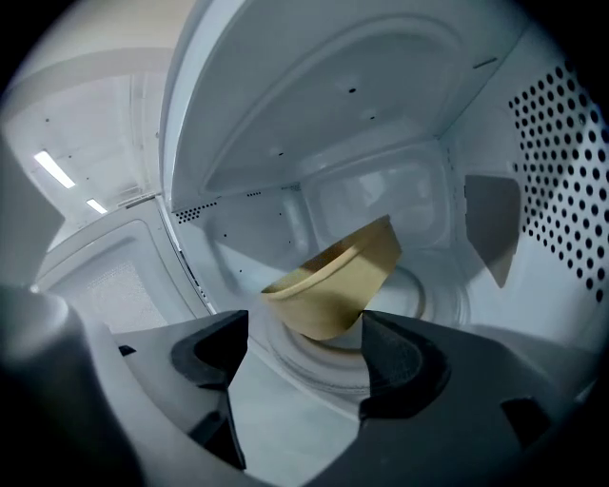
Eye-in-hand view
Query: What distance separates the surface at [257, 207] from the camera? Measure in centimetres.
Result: I'd say 25.0 centimetres.
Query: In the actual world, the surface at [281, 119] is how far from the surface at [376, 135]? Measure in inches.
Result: Roughly 6.3 inches in a straight line.
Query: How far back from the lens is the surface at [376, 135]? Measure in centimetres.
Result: It's 17.3 centimetres away.
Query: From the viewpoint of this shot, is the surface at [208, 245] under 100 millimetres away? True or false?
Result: False.
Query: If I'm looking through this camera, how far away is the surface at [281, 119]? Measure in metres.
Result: Somewhere near 0.095 metres.
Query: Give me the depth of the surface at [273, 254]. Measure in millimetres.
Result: Its depth is about 282 millimetres.
